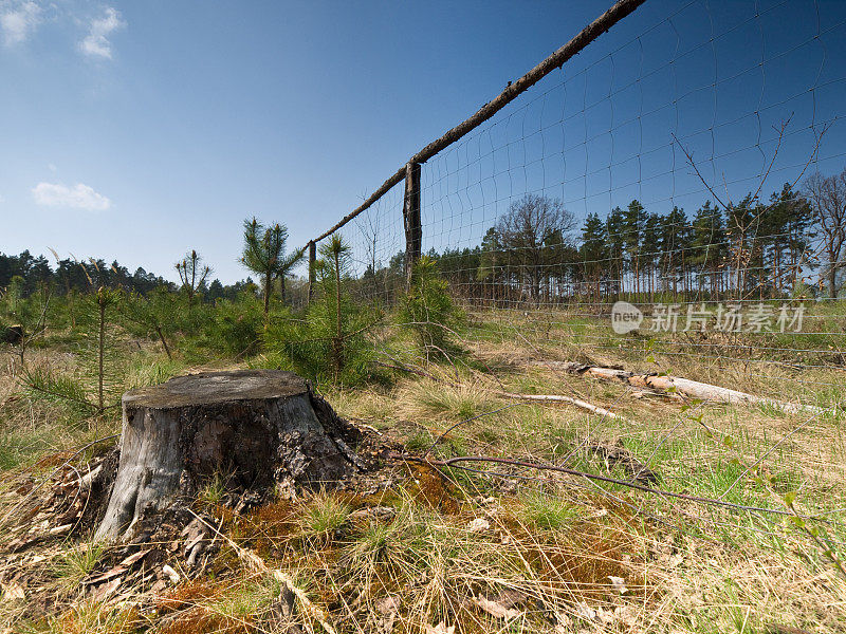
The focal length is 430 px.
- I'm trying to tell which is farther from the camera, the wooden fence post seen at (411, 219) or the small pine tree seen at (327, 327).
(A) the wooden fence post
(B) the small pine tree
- A
